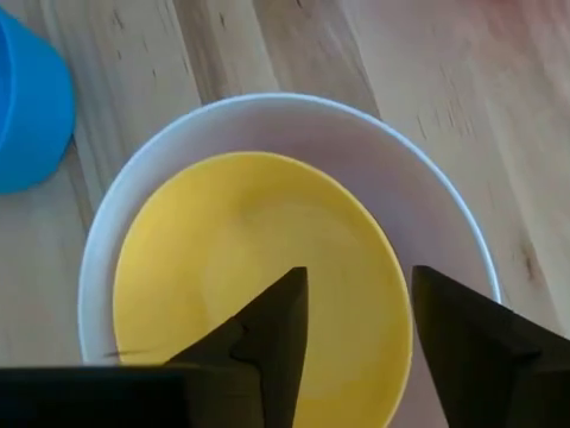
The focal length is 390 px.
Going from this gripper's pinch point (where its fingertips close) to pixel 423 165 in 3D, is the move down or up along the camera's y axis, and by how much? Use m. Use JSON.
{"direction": "up", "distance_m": 0.034}

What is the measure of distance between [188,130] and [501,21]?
14.3cm

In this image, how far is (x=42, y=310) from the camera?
255mm

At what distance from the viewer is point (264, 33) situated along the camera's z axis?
0.204 metres

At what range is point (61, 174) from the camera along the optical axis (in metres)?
0.253

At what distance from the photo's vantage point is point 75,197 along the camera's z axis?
0.248 m

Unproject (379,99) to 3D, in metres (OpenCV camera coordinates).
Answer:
(0.045, -0.055, 0.181)

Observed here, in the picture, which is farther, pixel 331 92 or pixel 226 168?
pixel 331 92

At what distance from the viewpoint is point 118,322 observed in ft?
0.542

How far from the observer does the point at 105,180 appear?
24.0 centimetres

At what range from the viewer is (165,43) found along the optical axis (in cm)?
22.6

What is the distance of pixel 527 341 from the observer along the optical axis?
0.059 meters

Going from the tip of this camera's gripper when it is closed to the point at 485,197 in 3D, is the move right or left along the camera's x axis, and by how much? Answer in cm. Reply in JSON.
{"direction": "right", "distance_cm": 6.7}

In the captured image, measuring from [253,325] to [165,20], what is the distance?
0.697 feet

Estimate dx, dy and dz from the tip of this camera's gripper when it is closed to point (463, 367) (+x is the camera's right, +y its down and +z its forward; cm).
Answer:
(1.3, 1.1, -3.6)

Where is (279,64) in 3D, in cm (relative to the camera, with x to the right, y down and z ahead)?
(-0.2, -7.7, 20.0)

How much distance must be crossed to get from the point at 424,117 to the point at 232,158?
9.2 centimetres

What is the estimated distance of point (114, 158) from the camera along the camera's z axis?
23.8 centimetres

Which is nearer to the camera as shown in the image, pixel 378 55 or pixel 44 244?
pixel 378 55

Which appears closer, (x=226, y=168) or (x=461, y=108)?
(x=226, y=168)

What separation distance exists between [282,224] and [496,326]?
10.7cm

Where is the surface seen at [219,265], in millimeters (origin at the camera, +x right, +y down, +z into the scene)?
(-29, 23, 177)

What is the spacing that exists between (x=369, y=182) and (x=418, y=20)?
0.090 meters

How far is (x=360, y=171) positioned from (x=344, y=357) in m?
0.076

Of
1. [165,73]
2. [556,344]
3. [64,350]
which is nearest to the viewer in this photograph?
[556,344]

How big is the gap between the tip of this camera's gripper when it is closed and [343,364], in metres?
0.064

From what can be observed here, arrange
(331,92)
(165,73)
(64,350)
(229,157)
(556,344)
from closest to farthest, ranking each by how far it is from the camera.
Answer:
(556,344) → (229,157) → (331,92) → (165,73) → (64,350)
